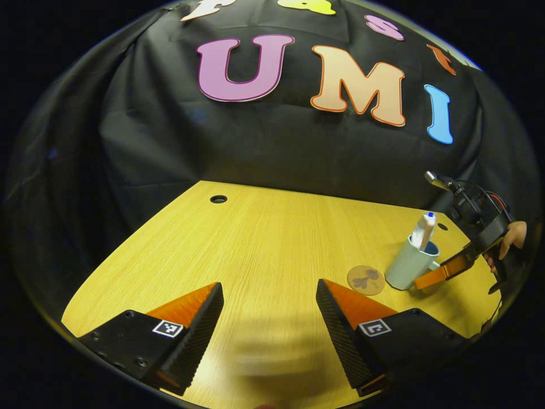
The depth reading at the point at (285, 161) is 0.619 metres.
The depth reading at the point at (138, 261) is 0.283 metres.
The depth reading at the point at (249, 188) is 0.672 metres.
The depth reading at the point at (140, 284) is 0.234 metres.
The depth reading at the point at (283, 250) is 0.388 metres.
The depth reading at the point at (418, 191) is 0.616 metres.
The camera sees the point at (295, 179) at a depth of 0.659 metres.
